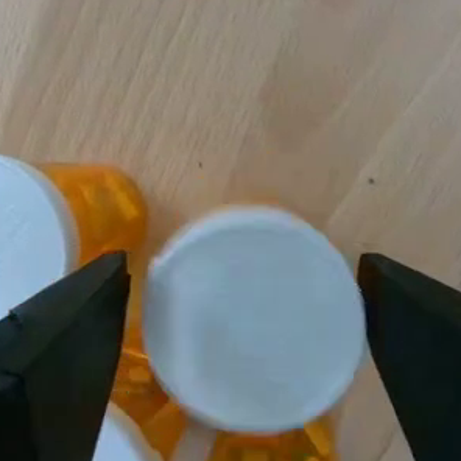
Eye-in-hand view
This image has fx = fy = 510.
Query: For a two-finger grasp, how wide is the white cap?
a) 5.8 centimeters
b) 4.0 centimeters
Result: b) 4.0 centimeters
